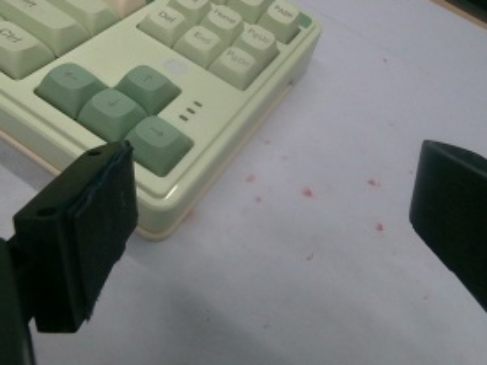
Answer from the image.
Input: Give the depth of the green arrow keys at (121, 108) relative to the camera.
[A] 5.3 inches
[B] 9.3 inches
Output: [A]
